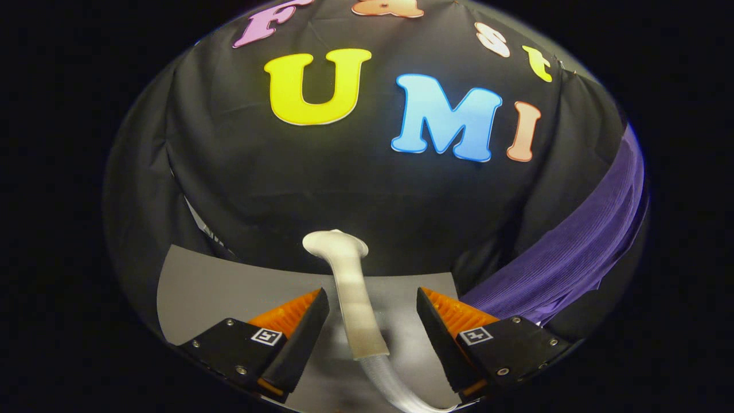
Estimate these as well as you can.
[INFO] d(the surface at 502,295, the surface at 486,225): 740 mm
[INFO] Distance (the surface at 499,198, the surface at 430,257): 529 mm
[INFO] which nearer the surface at 502,295 or the surface at 486,225: the surface at 502,295
[INFO] distance from camera to the surface at 281,310: 101 mm
[INFO] the surface at 499,198 z-depth: 697 mm
[INFO] distance between the surface at 471,132 and the surface at 281,310: 681 mm
[INFO] camera range to the surface at 430,257: 998 mm
[INFO] sensor-to-surface at 471,132 distance: 505 mm
